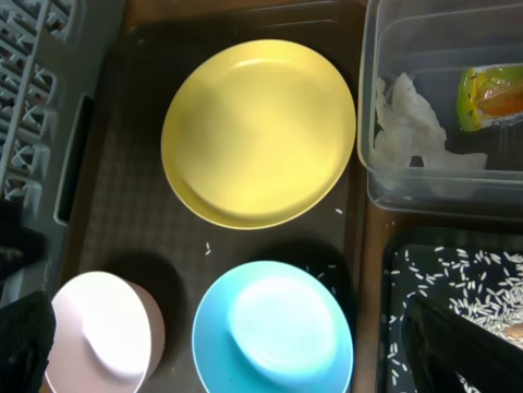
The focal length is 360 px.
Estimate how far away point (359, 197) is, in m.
0.300
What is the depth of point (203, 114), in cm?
37.0
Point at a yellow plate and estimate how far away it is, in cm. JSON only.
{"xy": [259, 134], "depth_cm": 34.4}
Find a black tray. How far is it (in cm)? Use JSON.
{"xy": [421, 239], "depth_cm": 27.6}
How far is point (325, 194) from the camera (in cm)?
29.9
